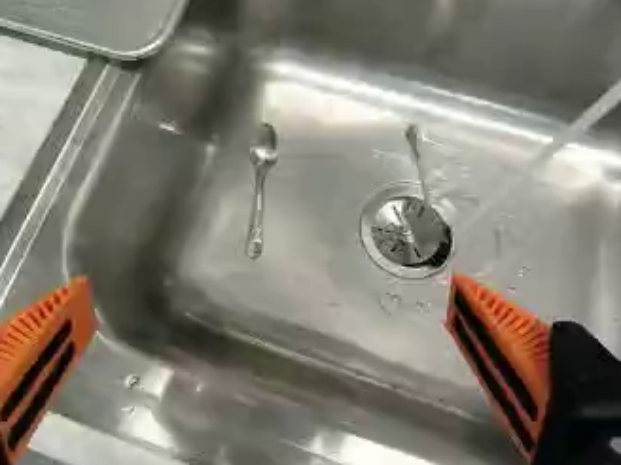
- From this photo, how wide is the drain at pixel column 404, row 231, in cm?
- 10.8 cm
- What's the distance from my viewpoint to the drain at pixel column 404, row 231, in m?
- 0.527 m
